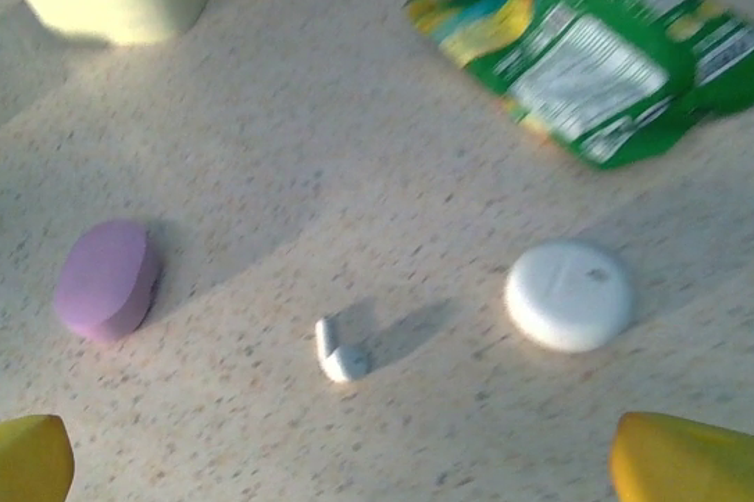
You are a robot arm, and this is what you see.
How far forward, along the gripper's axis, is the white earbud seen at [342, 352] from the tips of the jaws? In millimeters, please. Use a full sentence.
The along-axis distance from the fingertips to the white earbud seen at [342, 352] works out to 116 millimeters.
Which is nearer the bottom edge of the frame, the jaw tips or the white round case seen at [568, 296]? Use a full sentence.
The jaw tips are closer to the bottom edge than the white round case seen at [568, 296].
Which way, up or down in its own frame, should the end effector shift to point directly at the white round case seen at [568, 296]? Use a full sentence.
For pointing at the white round case seen at [568, 296], the required vertical shift in gripper coordinates is down.
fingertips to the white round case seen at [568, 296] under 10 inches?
Yep
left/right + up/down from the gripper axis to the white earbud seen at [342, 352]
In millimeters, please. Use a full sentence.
In the end effector's frame, pointing the fingers straight at the white earbud seen at [342, 352] calls for a shift of 3 millimeters to the right and 71 millimeters down.
